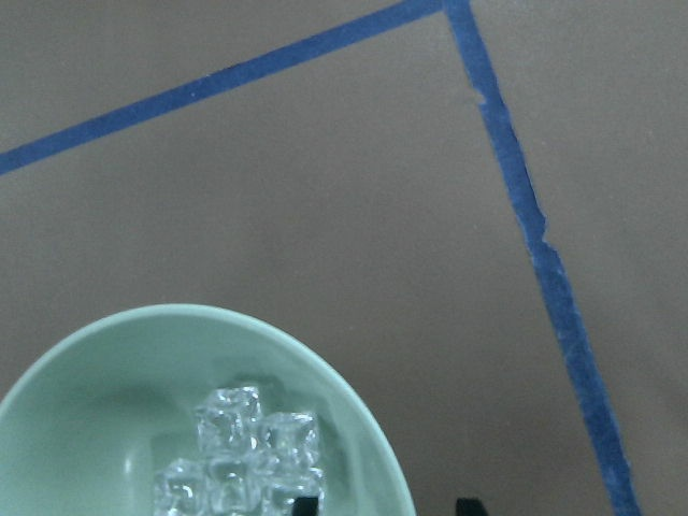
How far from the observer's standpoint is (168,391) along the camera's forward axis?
0.178 meters

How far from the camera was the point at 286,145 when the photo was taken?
0.660 ft

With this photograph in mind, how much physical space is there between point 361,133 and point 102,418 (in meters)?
0.141

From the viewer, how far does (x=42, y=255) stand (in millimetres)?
216

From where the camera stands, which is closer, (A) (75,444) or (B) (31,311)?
(A) (75,444)

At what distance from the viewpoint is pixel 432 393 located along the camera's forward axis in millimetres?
178

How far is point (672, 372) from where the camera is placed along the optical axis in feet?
0.539

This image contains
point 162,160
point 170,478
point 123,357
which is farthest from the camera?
point 162,160

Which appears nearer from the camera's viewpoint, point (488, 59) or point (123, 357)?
point (123, 357)

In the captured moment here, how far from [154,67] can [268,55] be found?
0.172 ft

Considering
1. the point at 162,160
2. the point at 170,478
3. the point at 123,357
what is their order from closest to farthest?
the point at 123,357 < the point at 170,478 < the point at 162,160

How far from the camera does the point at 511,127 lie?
185mm

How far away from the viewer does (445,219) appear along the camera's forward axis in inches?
7.29

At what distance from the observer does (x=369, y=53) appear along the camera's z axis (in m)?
0.200

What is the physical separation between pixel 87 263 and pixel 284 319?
0.091 metres

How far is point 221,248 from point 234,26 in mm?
97

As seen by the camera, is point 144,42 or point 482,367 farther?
point 144,42

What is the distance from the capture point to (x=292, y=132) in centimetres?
20.1

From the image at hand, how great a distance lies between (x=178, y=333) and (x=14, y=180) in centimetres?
13.5

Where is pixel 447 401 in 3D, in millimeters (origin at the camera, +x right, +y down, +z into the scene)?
(36, 52, 177)

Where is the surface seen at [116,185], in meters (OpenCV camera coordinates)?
(-0.098, -0.031, 0.214)

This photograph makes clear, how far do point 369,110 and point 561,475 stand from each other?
0.149 meters

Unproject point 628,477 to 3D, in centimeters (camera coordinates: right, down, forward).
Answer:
(9.3, 7.3, 16.3)
